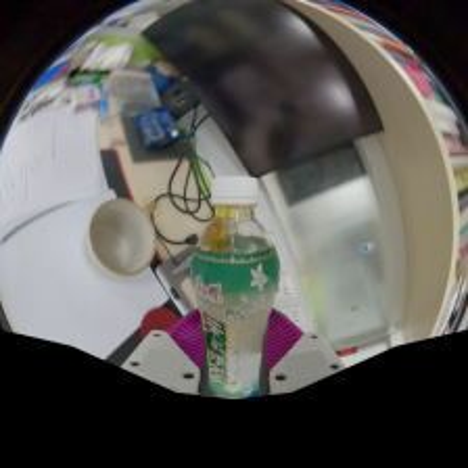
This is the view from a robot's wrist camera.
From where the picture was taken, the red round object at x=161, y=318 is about 25.5 centimeters away.
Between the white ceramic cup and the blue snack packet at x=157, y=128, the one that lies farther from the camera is the blue snack packet.
